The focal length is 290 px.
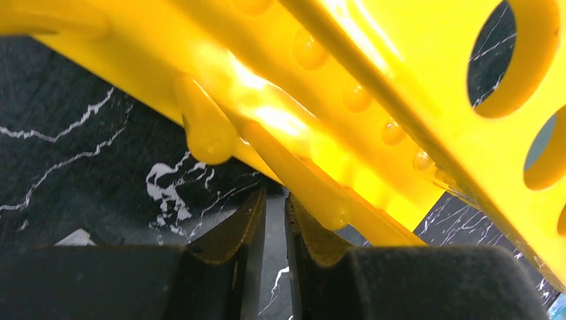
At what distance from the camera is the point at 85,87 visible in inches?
4.17

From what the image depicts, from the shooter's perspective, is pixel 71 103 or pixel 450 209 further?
pixel 450 209

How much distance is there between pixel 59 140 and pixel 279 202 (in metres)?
0.10

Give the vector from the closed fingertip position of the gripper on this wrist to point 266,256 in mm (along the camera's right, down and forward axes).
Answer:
(-4, 36, 17)

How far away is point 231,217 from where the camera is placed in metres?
0.11

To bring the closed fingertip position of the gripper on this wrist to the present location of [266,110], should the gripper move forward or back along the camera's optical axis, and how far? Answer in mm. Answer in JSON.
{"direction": "back", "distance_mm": 41}

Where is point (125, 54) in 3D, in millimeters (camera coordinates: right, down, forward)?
(-48, -34, 89)

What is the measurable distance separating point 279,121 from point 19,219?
0.364ft

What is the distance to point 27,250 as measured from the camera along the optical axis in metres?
0.12

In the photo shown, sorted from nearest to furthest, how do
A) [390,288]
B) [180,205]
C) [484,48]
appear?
1. [390,288]
2. [180,205]
3. [484,48]

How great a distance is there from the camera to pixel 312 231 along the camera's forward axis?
0.09 meters

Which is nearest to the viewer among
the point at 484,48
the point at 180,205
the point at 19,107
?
the point at 19,107

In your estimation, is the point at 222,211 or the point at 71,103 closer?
the point at 71,103

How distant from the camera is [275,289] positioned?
0.18 metres

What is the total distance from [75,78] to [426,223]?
0.23 m

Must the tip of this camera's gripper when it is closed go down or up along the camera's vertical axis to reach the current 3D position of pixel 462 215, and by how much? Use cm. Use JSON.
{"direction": "down", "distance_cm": 2.3}

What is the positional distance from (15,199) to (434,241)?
0.25 m

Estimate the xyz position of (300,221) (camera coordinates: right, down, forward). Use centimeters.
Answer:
(0.8, 2.1, 10.2)

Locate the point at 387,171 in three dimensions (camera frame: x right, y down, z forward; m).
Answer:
(0.056, 0.004, 0.147)

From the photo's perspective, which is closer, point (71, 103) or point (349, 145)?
point (71, 103)

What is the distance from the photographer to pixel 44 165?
0.361ft

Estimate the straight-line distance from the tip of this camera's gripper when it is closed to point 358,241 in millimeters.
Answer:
76

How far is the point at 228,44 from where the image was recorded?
0.10m

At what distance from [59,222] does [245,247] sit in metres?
0.09

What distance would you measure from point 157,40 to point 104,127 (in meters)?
0.05

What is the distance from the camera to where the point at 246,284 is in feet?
0.23

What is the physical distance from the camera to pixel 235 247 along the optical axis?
0.08 metres
